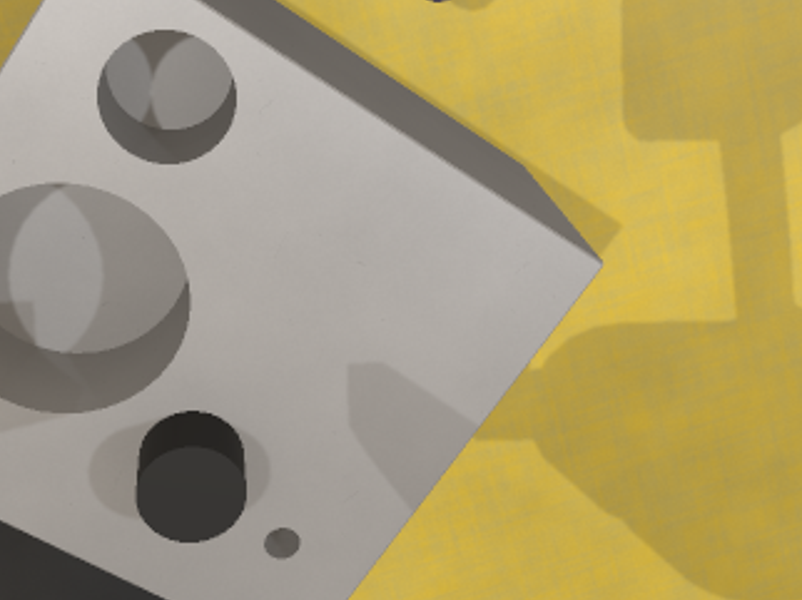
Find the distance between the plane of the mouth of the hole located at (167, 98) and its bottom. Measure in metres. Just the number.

0.027

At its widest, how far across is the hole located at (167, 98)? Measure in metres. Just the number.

0.027

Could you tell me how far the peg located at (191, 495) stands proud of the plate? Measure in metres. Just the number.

0.016

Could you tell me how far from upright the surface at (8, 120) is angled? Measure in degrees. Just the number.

90

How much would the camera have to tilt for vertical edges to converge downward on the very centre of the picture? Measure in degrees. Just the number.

24

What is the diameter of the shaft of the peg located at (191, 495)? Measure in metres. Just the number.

0.023

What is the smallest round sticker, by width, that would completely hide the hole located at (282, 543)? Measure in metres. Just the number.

0.008

